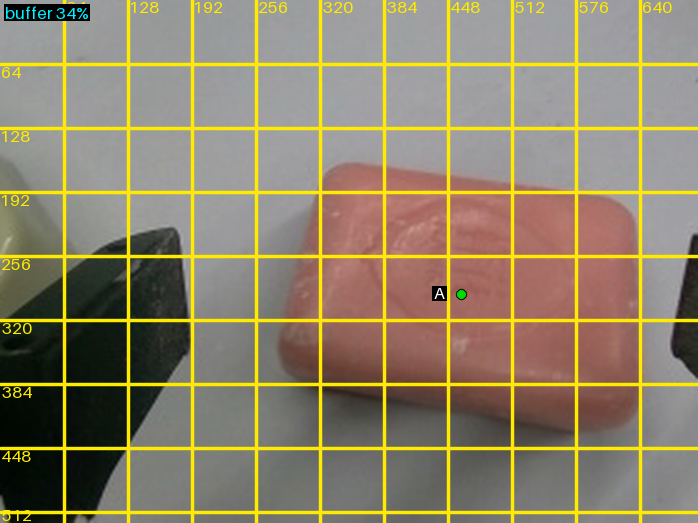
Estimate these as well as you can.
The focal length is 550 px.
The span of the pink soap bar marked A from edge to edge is 2.9 inches.
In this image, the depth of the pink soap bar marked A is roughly 4.5 inches.
